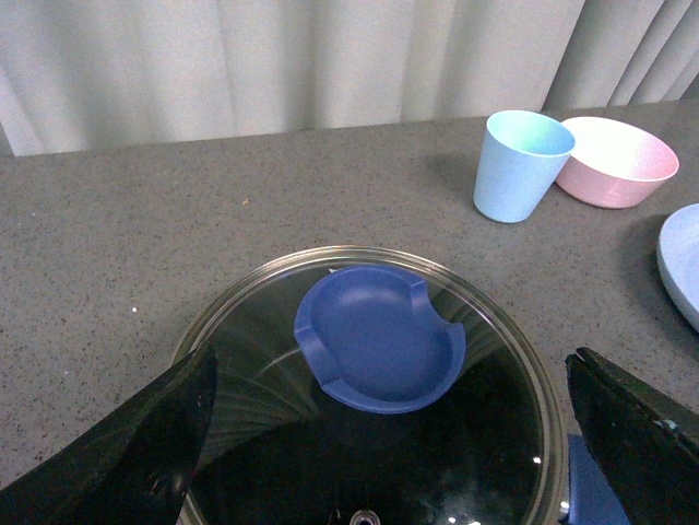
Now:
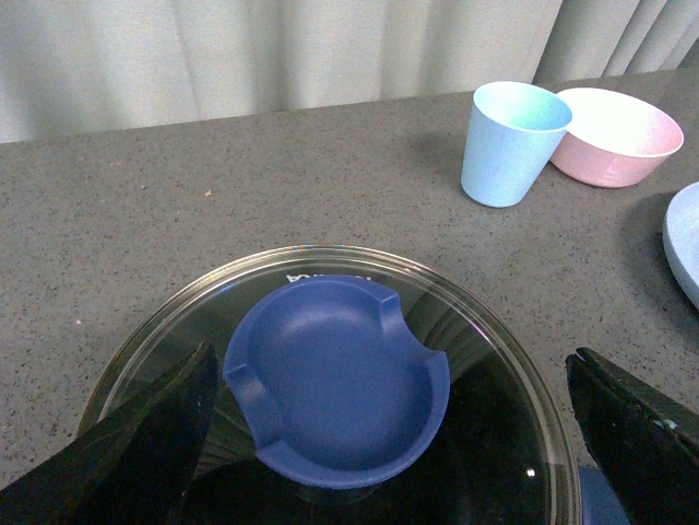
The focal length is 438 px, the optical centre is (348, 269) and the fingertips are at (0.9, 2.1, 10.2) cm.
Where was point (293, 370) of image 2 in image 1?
[344, 332]
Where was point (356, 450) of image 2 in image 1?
[391, 391]
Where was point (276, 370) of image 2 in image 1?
[331, 332]
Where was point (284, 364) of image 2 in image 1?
[337, 328]
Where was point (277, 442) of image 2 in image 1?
[336, 380]
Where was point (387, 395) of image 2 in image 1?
[416, 356]
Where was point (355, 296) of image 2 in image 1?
[391, 281]
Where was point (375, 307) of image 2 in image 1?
[406, 290]
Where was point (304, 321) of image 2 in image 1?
[352, 298]
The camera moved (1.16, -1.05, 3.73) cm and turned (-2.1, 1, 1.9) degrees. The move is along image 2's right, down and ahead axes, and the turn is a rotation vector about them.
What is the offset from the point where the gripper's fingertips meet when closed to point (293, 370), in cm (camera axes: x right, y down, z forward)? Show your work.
In image 1: (344, 332)
Lens distortion: small
With the camera's turn undone = (344, 332) rotated by (2.1, -1, -1.9) degrees = (338, 316)
Disparity in y = 316 - 370 = -54 px
Pixels from centre = 316 - 269 = 47 px
Depth = (focal length · move down - pixels from centre · move ahead) / disparity = (438 · (-1.05) - 47 · 3.73) / (-54) = (-459.9 - 175.31) / (-54) = -635.21 / (-54) = 11.8 cm
Right of the camera = (x - centre x) · depth / focal length = (293 - 348) · 11.8 / 438 = -1.5 cm
Down from the camera = (y - centre y) · depth / focal length = (370 - 269) · 11.8 / 438 = 2.7 cm
Offset = (right, down, depth) - fingertips = (-1.5, 2.7, 11.8) - (0.9, 2.1, 10.2) = (-2.4, 0.6, 1.6) cm
Between the fingers? maybe
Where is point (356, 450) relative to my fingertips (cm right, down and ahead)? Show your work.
In image 1: (391, 391)
Lens distortion: small
With the camera's turn undone = (391, 391) rotated by (2.1, -1, -1.9) degrees = (387, 372)
Disparity in y = 372 - 450 = -78 px
Pixels from centre = 372 - 269 = 103 px
Depth = (focal length · move down - pixels from centre · move ahead) / disparity = (438 · (-1.05) - 103 · 3.73) / (-78) = (-459.9 - 384.19) / (-78) = -844.09 / (-78) = 10.8 cm
Right of the camera = (x - centre x) · depth / focal length = (356 - 348) · 10.8 / 438 = 0.2 cm
Down from the camera = (y - centre y) · depth / focal length = (450 - 269) · 10.8 / 438 = 4.5 cm
Offset = (right, down, depth) - fingertips = (0.2, 4.5, 10.8) - (0.9, 2.1, 10.2) = (-0.7, 2.4, 0.6) cm
Between the fingers? no
